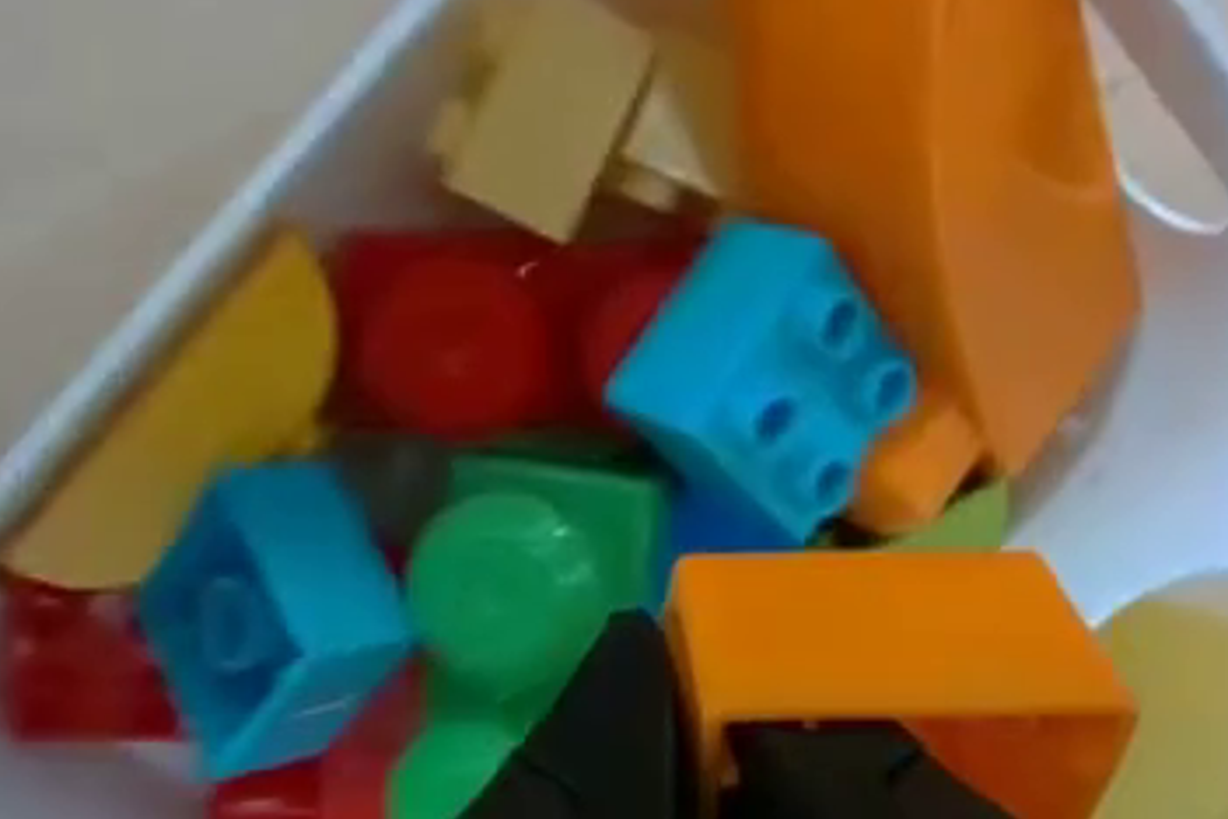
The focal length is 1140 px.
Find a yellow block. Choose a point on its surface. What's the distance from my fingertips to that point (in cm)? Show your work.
Where the fingertips would meet: at (667, 656), depth ~ 11.0 cm
Yellow block: at (222, 407), depth ~ 16.4 cm
Ahead = object depth - fingertip depth = 16.4 - 11.0 = 5.4 cm
Right of the fingertips ~ -5.9 cm
Down from the fingertips ~ -2.6 cm
Total distance = sqrt(ahead**2 + right**2 + down**2) = sqrt(5.4**2 + (-5.9)**2 + (-2.6)**2) = 8.4 cm
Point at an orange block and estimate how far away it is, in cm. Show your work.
Location: (921, 120)
Edge pixels: (743, 181), (1096, 107)
Size in pixels = sqrt((1096 - 743)**2 + (181 - 107)**2) = 361 px
Real size ~ 4.5 cm
Distance from the camera = focal length * real size / size in pixels = 1140 * 4.5 / 361 = 14.2 cm
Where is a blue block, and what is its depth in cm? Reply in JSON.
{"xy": [278, 624], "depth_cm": 15.2}
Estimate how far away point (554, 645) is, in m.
0.155
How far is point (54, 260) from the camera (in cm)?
19.0
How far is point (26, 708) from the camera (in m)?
0.179
